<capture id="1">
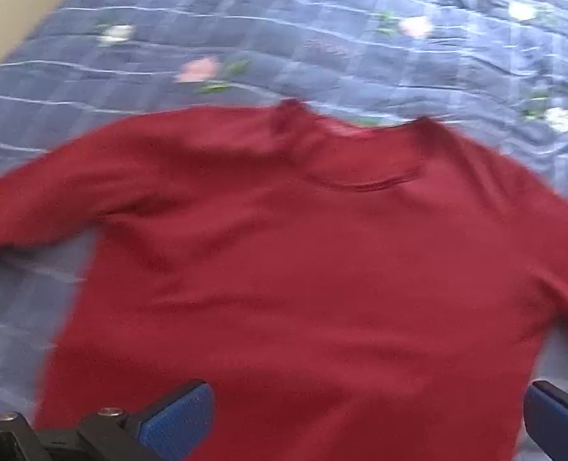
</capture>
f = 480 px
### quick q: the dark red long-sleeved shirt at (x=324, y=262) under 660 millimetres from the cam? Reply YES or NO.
YES

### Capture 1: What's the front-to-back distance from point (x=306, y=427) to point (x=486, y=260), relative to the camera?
65 millimetres

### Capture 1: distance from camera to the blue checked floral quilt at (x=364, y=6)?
635 millimetres

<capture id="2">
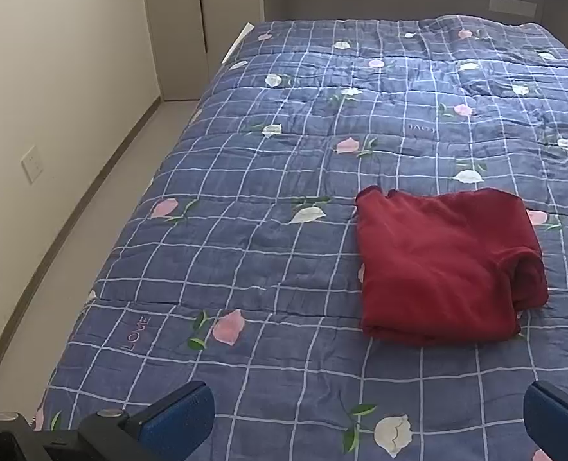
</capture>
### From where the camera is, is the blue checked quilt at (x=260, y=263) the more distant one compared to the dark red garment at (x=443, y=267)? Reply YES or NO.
YES

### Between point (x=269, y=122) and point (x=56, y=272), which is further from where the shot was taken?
Point (x=56, y=272)

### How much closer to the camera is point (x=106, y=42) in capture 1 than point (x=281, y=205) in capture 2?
169 millimetres

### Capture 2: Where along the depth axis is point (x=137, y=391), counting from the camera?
531 millimetres

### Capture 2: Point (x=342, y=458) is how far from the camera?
449 millimetres

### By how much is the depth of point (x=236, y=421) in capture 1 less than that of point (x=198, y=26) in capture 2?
1672 millimetres

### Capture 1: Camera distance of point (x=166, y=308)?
395 millimetres

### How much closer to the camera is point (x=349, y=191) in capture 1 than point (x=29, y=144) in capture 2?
929 millimetres

